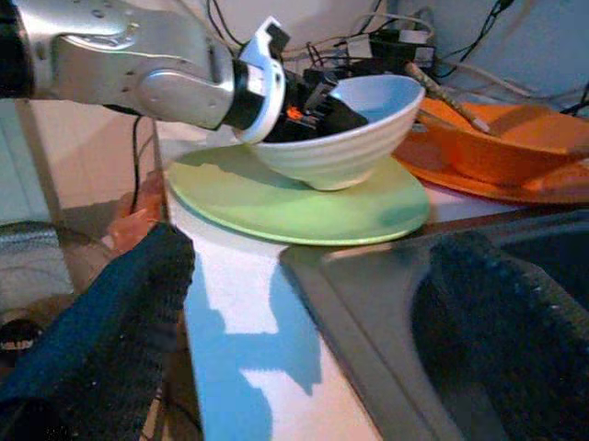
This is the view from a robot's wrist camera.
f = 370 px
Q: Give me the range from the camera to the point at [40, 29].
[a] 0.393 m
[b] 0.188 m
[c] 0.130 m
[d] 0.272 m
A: b
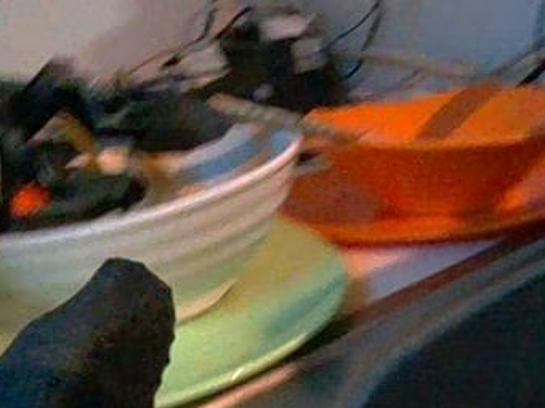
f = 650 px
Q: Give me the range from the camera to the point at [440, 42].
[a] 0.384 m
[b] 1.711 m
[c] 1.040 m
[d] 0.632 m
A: d
